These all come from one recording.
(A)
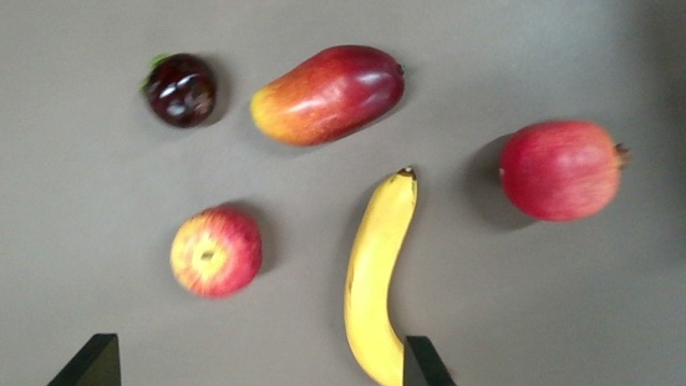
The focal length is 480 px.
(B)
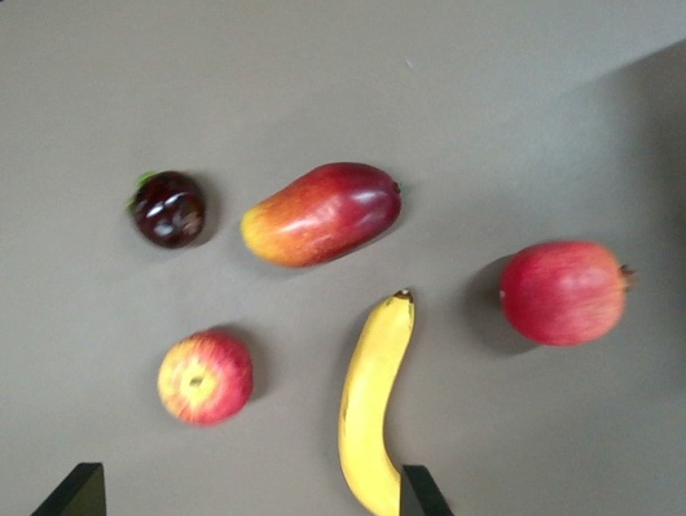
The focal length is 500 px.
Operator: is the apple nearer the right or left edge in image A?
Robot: Left.
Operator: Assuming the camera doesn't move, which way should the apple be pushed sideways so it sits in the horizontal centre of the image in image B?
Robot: Right.
